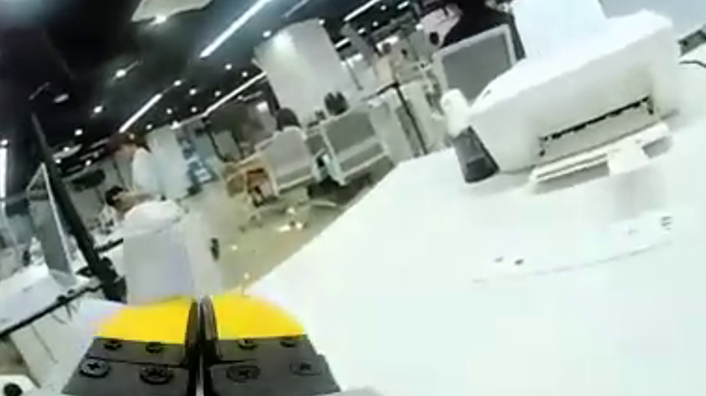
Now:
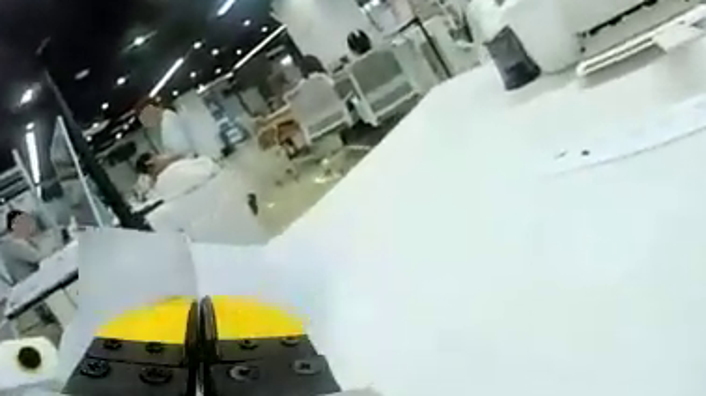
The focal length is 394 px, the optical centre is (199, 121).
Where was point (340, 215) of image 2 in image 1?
[295, 286]
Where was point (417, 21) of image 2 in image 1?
[395, 85]
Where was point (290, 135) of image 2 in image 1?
[258, 183]
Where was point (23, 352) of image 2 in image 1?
[8, 386]
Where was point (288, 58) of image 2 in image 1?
[264, 105]
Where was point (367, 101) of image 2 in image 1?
[337, 160]
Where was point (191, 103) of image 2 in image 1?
[164, 139]
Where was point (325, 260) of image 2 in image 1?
hidden
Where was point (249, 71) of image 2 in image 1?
[224, 114]
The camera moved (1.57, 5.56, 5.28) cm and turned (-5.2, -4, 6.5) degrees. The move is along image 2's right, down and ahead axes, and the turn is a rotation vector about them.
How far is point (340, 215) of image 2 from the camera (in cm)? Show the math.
In image 1: (295, 286)
Lens distortion: too large to triangulate
Estimated depth ≈ 57.7 cm
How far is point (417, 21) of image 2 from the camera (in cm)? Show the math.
In image 1: (395, 85)
Lens distortion: too large to triangulate
Estimated depth ≈ 298.7 cm
